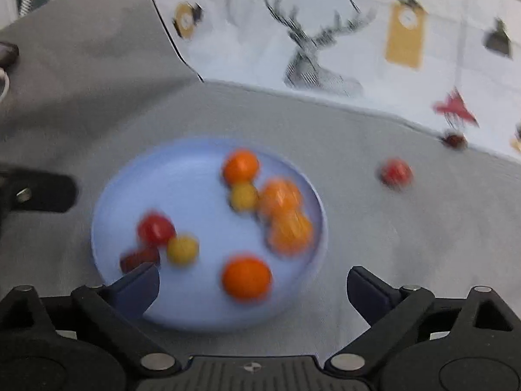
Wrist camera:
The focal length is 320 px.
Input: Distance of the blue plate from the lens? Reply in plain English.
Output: The depth at the blue plate is 31.0 centimeters.
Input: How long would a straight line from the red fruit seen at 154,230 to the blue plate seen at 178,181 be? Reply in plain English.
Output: The estimated distance from the blue plate seen at 178,181 to the red fruit seen at 154,230 is 7.3 centimeters.
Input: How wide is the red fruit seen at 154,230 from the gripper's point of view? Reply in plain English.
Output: The breadth of the red fruit seen at 154,230 is about 2.8 centimeters.
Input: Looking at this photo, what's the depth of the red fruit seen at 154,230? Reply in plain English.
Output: The depth at the red fruit seen at 154,230 is 25.0 centimeters.
